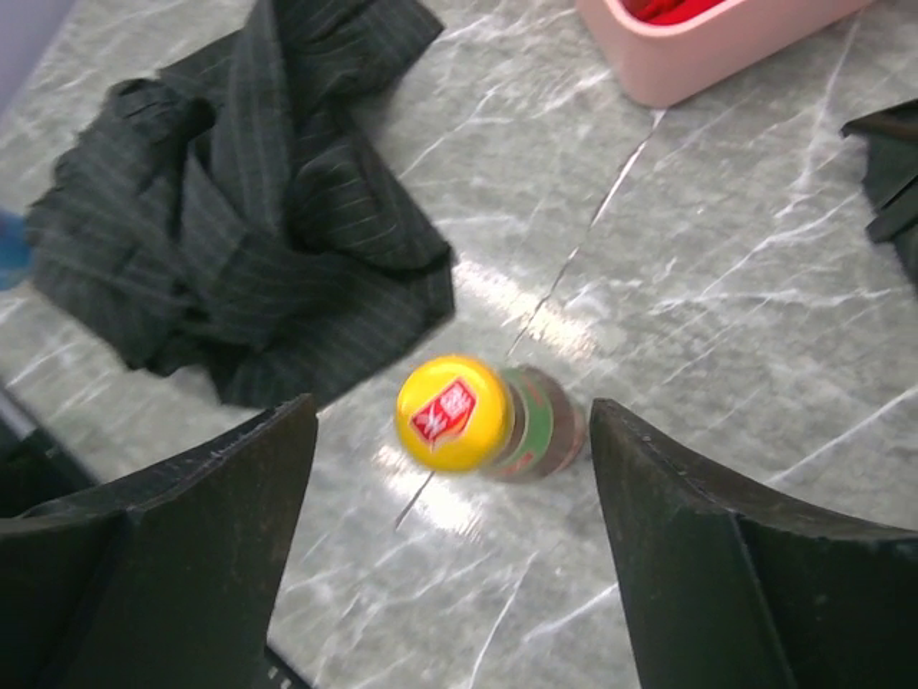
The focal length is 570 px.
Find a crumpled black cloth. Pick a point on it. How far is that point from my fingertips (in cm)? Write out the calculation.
Where the fingertips would meet: at (449, 411), depth: about 14.9 cm
Crumpled black cloth: at (258, 217), depth: about 29.9 cm
Ahead = object depth - fingertip depth = 29.9 - 14.9 = 15.0 cm
Right of the fingertips: about -10.7 cm
Down from the fingertips: about -8.5 cm
Total distance = sqrt(ahead^2 + right^2 + down^2) = sqrt(15.0^2 + (-10.7)^2 + (-8.5)^2) = 20.3 cm
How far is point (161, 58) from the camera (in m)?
0.463
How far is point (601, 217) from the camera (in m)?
0.347
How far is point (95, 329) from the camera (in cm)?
31.4
